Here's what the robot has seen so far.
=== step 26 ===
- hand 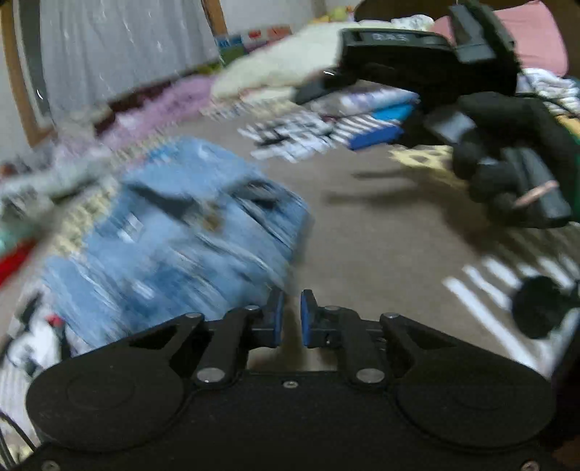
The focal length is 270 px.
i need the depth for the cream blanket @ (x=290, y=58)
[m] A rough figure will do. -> Close to 0.83 m.
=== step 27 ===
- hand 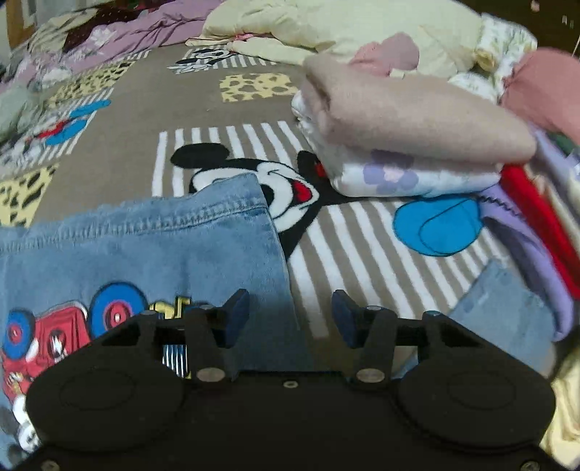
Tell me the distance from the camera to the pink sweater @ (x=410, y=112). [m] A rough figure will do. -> About 0.17 m.
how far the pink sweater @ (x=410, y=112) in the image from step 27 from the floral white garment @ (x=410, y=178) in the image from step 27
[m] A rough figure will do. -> 0.07 m or so.
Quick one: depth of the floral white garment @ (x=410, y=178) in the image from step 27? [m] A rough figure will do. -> It's about 0.23 m away.
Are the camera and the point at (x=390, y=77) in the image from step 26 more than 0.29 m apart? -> nope
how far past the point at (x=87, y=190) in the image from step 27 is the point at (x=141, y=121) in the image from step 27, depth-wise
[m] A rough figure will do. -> It's 0.10 m deeper.
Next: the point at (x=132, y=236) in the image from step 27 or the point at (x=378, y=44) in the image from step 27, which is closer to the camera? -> Looks like the point at (x=132, y=236) in the image from step 27.
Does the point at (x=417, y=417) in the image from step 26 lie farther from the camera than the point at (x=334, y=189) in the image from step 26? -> nope
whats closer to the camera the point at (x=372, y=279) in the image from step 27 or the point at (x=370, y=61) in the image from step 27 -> It looks like the point at (x=372, y=279) in the image from step 27 is nearer.
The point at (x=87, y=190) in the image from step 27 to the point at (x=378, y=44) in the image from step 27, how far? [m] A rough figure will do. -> The distance is about 0.55 m.
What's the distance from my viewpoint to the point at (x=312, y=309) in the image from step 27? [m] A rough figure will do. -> The depth is 0.19 m.
